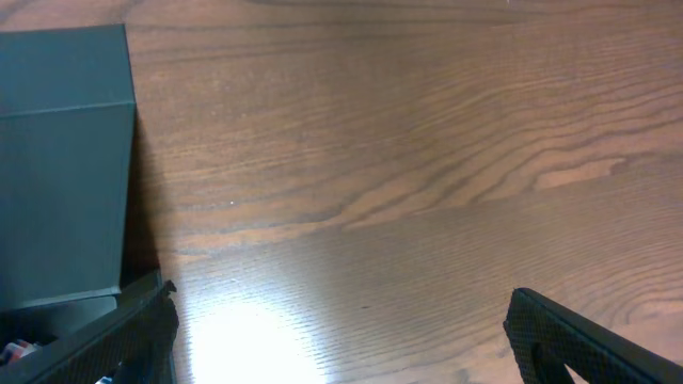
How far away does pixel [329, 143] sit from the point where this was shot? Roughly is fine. 366 mm
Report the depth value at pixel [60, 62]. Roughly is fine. 331 mm
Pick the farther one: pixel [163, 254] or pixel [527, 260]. Pixel [527, 260]
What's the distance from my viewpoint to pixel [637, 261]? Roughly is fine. 418 mm
